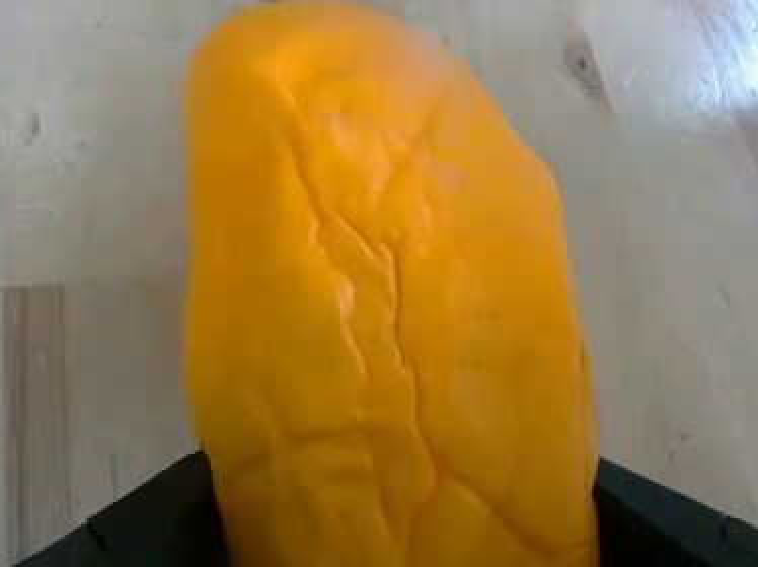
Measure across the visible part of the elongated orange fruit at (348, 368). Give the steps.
Real span ≈ 4.6 cm
Edge pixels: (187, 373), (585, 362)
Span in the image = √((585 - 187)² + (373 - 362)²) = 398 px
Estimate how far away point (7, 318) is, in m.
0.114
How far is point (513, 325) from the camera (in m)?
0.073
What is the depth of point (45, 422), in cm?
11.0
